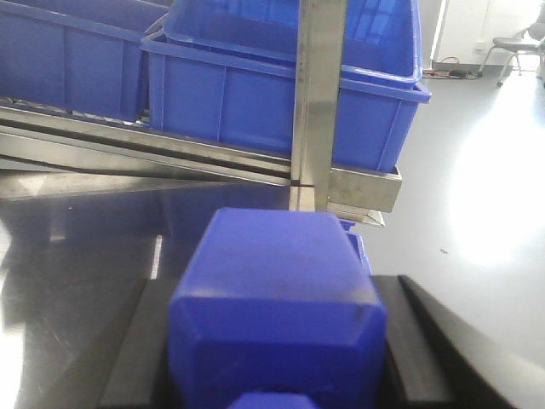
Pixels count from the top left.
Prompt: How far does the stainless steel upright post near [316, 102] lie from the point of view of this shot in inches? Answer in JSON.
Response: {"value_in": 25.2}

Prompt: Can you tell how far the slanted steel shelf rail near [170, 150] is from the camera in inches? Answer in JSON.
Response: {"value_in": 28.9}

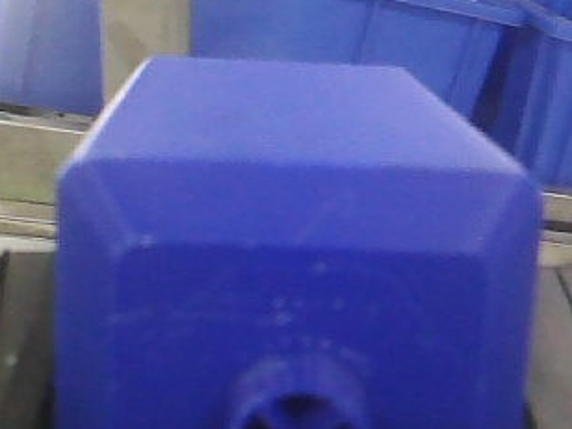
Prompt: How far does point [142, 236] lie from the point of view of this shot in inches? Answer in JSON.
Response: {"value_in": 3.0}

Prompt: Can you tell how far point [312, 184] is from the camera in inches? Answer in JSON.
Response: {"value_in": 3.2}

